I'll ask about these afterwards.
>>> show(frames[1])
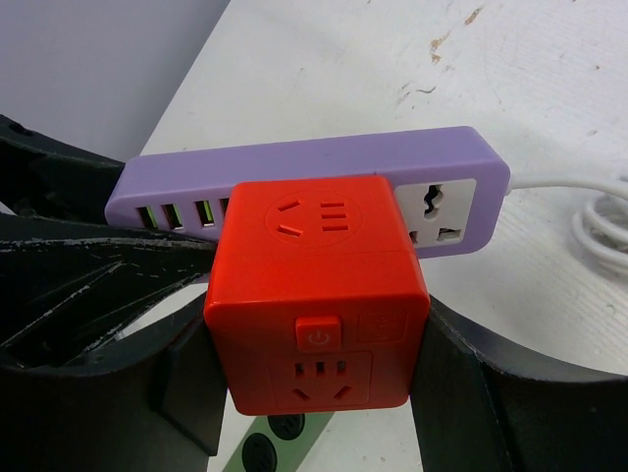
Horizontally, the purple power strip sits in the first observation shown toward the right.
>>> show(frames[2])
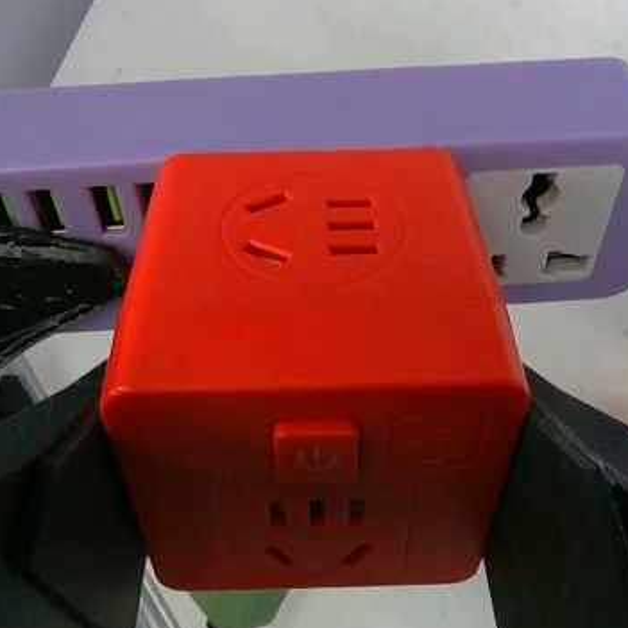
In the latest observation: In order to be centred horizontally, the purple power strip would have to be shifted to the right.
